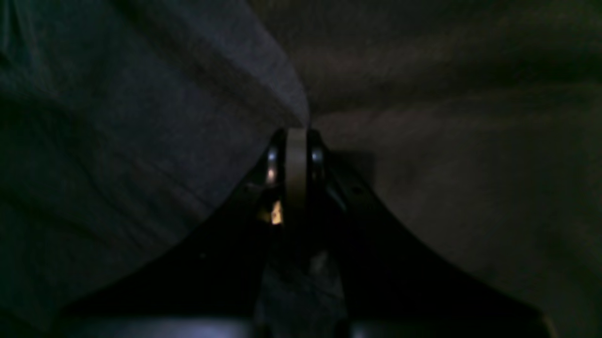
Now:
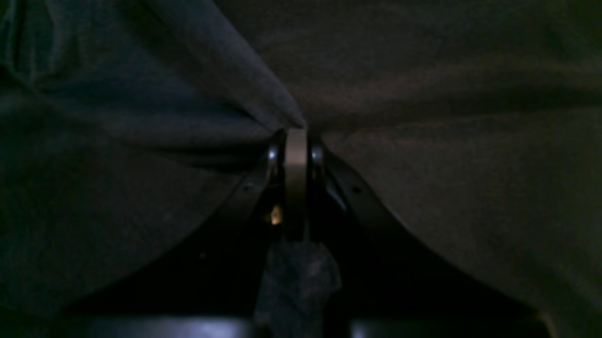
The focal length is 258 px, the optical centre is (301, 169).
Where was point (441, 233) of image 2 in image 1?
[490, 238]
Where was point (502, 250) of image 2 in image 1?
[563, 258]
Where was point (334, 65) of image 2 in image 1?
[359, 22]
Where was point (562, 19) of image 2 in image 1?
out of view
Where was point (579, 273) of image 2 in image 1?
out of view
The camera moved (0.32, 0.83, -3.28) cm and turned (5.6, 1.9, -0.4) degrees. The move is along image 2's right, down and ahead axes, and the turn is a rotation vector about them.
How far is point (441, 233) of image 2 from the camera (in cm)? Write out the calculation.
Match in image 1: (490, 238)
Lens distortion: small
With the camera's turn undone = (490, 238) rotated by (-5.6, -1.9, 0.4) degrees = (482, 265)
Parallax in x = 482 − 441 = 41 px
Pixels from centre = 482 − 301 = 181 px
Depth = (focal length × move right − pixels from centre × move ahead) ÷ parallax = (258 × 0.32 − 181 × (-3.28)) ÷ 41 = (82.56 − (-593.68)) ÷ 41 = 676.24 ÷ 41 = 16.5 cm
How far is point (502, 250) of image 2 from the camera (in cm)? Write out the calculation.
Match in image 1: (563, 258)
Lens distortion: too large to triangulate
Estimated depth ≈ 16.5 cm
